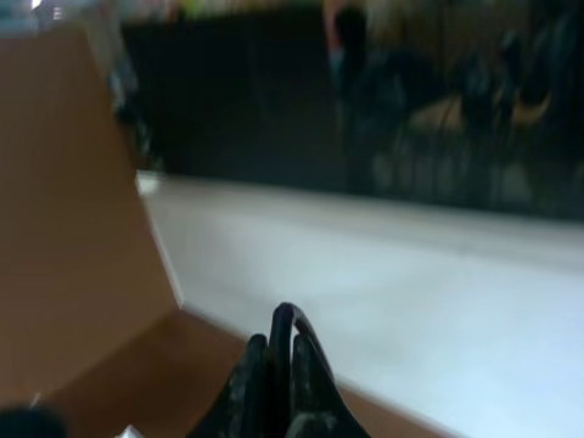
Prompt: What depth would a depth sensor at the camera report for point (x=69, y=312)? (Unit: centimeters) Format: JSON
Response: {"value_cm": 93.3}

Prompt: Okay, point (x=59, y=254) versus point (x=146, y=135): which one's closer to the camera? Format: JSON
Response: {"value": "point (x=59, y=254)"}

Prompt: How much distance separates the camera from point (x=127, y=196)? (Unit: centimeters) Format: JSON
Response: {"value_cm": 102.0}

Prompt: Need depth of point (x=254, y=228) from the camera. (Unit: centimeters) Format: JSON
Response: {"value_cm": 78.8}

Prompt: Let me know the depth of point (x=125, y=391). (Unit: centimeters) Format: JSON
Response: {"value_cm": 89.2}

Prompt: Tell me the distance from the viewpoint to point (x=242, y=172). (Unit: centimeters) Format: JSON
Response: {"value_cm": 94.6}

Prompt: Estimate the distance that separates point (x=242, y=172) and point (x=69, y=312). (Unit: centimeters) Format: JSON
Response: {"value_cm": 53.7}

